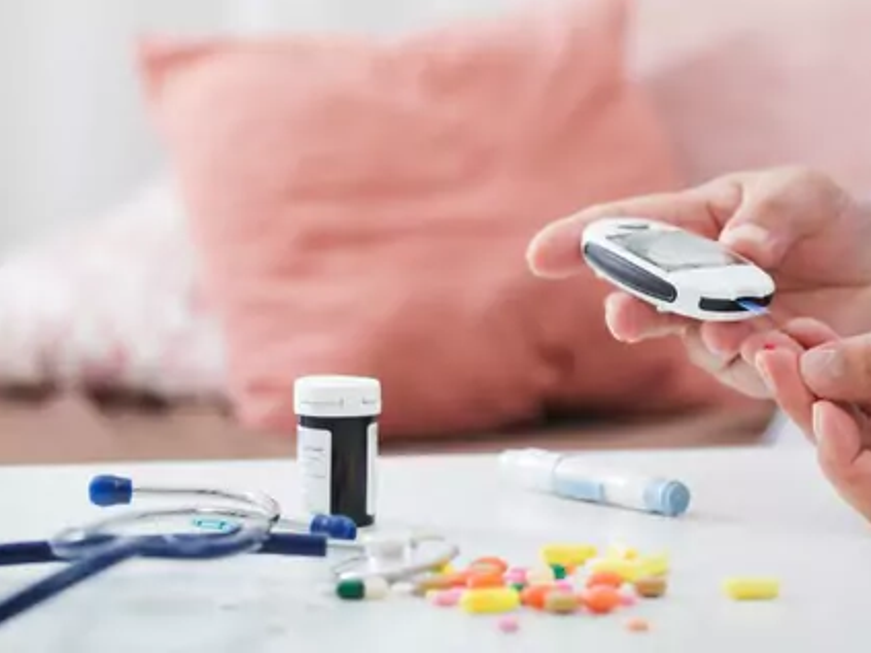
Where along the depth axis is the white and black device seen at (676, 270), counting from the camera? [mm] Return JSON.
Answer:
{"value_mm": 1108}
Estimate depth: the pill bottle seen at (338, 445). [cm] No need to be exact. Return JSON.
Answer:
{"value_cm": 107}
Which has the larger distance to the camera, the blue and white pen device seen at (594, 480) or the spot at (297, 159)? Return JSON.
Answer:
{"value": "spot at (297, 159)"}
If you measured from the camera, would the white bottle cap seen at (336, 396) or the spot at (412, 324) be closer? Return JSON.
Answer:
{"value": "white bottle cap seen at (336, 396)"}
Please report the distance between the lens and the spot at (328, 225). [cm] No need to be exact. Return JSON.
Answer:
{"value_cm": 170}
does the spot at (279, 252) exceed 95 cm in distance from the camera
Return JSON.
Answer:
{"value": true}
